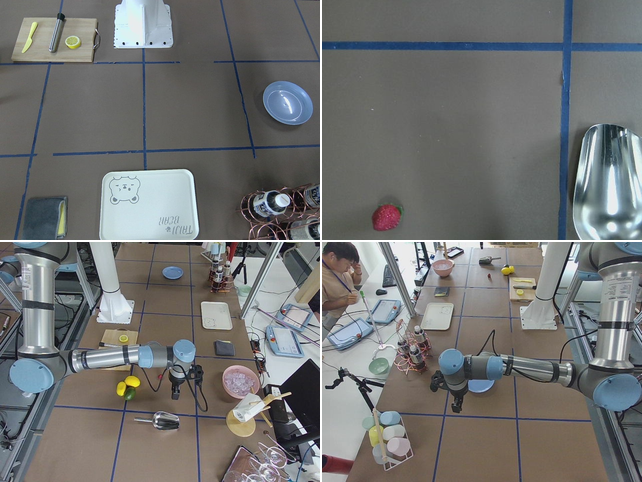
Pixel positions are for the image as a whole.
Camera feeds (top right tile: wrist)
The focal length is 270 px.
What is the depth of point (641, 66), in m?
0.328
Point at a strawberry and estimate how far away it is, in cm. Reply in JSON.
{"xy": [386, 217], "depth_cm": 32.3}
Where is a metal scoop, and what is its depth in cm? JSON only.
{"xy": [613, 189], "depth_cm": 32.3}
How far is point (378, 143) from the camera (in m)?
0.341
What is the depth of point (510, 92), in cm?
33.3
